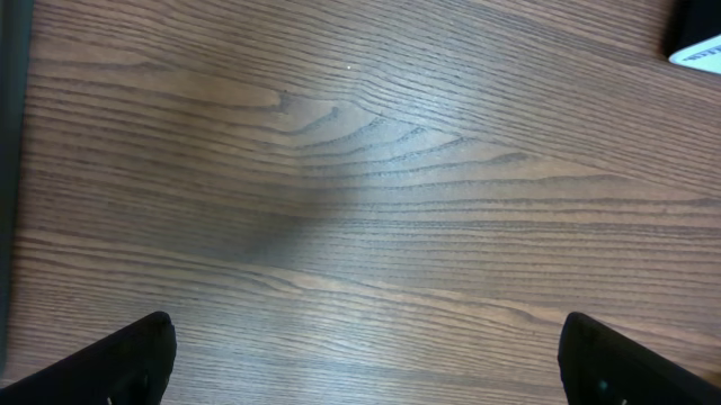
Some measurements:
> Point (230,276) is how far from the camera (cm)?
Approx. 26.4cm
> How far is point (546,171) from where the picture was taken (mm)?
Approx. 282mm
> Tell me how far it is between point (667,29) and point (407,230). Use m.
Approx. 0.247m
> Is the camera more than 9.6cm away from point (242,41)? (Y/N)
Y
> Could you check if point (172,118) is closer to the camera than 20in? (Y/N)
Y
